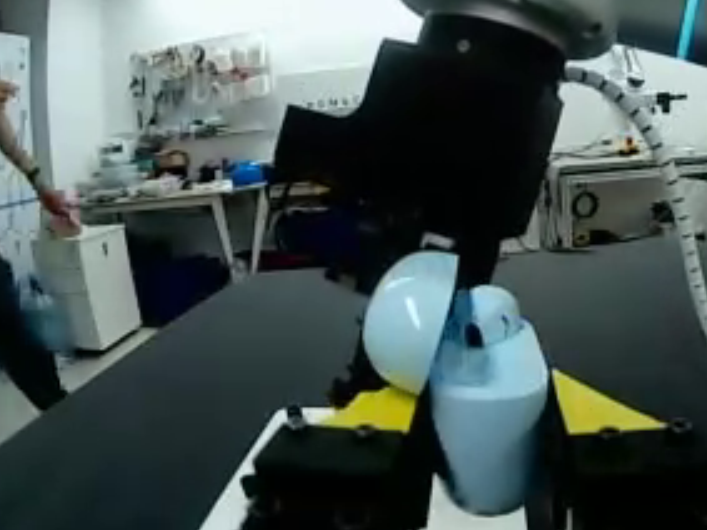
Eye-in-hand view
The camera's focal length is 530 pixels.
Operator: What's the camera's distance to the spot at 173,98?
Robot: 3.433 m
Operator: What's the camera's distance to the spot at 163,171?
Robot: 3.480 m
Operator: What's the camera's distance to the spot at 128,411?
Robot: 0.395 m
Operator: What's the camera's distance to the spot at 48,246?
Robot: 2.482 m
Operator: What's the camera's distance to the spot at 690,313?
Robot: 0.412 m
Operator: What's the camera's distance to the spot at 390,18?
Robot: 2.980 m
